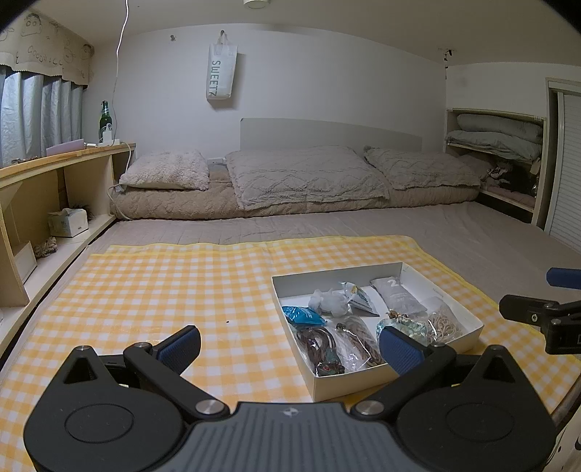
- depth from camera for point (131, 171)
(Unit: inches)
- about 36.1 inches
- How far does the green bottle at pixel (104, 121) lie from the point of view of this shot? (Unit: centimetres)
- about 98.2 centimetres
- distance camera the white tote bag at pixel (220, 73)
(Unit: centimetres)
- about 101.9 centimetres
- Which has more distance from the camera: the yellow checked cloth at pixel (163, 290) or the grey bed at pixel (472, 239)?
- the grey bed
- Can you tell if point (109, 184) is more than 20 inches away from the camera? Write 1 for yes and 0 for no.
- 1
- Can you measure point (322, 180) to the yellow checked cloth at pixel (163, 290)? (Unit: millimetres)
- about 849 millimetres
